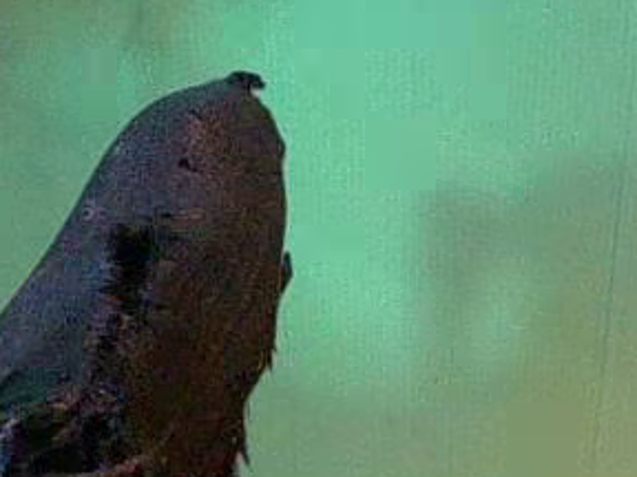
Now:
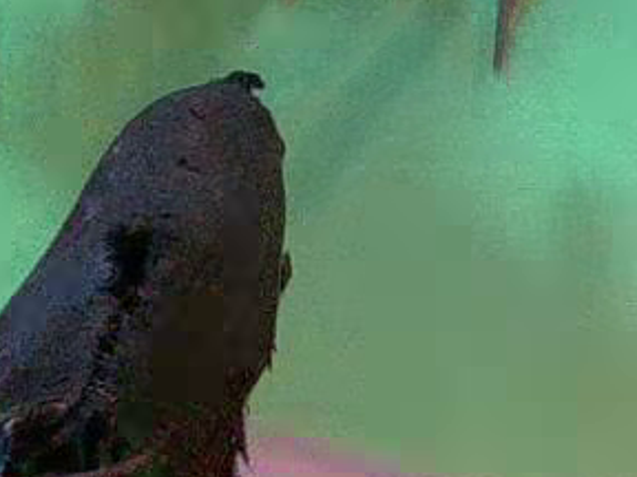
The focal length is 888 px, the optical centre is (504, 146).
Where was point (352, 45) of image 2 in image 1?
out of view
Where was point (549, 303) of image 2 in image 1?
[265, 404]
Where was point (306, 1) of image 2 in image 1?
out of view
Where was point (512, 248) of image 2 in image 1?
hidden
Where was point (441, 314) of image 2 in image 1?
hidden
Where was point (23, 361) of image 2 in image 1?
on the gripper
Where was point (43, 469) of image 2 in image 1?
on the gripper
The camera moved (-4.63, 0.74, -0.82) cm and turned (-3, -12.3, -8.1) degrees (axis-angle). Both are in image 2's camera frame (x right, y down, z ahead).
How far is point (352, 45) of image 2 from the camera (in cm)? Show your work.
In image 1: out of view, so can't triangulate
Depth ~ 33.8 cm
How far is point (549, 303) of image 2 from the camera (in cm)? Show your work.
In image 1: (265, 404)
Lens distortion: small
Corrected for the turn = (265, 404) rotated by (3, 12.3, 8.1) degrees = (434, 325)
Shift in x = 434 - 549 = -115 px
Pixels from centre = 434 - 504 = -70 px
Depth = (focal length * move right - pixels from centre * move ahead) / shift = (888 * (-4.63) - (-70) * (-0.82)) / (-115) = (-4111.44 - 57.4) / (-115) = -4168.84 / (-115) = 36.3 cm
